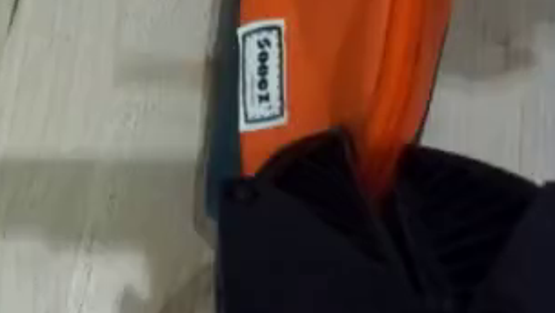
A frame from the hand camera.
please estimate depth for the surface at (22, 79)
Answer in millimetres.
252 millimetres.
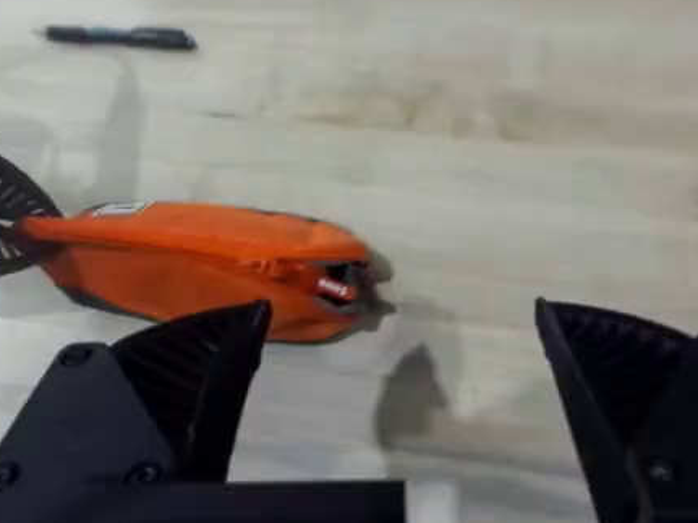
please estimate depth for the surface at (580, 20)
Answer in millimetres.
434 millimetres.
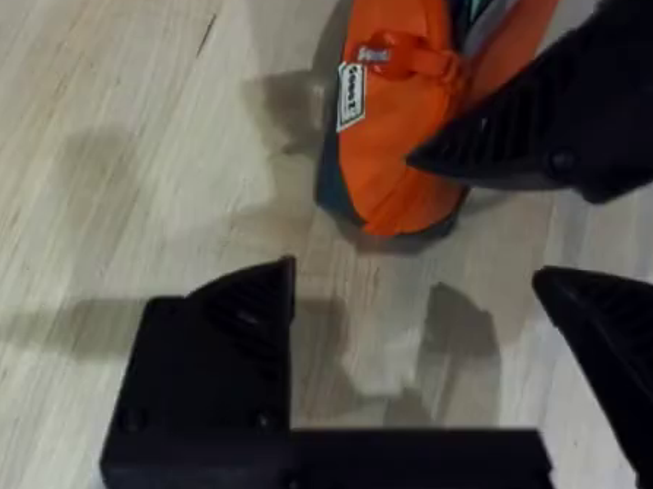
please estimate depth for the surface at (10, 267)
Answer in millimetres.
252 millimetres.
